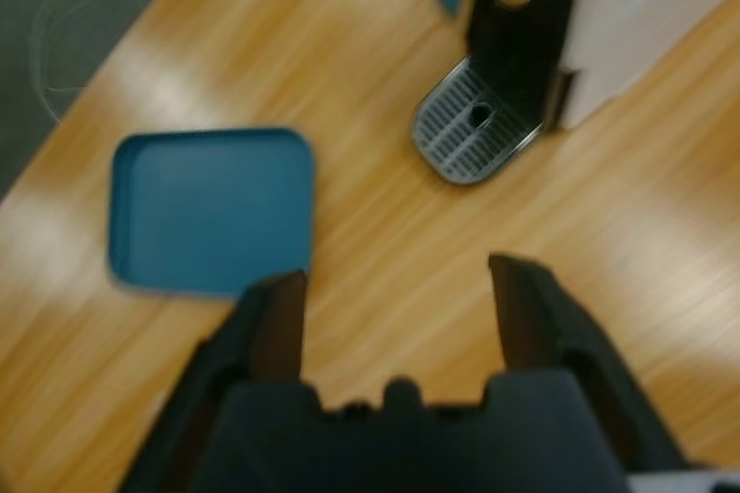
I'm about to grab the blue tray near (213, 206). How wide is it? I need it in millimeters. Approx. 163 mm
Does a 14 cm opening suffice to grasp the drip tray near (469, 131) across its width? Yes
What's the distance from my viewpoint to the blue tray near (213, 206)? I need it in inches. Approx. 15.2 in
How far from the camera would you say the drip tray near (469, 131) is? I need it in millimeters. Approx. 299 mm
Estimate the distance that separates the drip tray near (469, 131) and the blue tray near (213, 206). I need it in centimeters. Approx. 26.2 cm
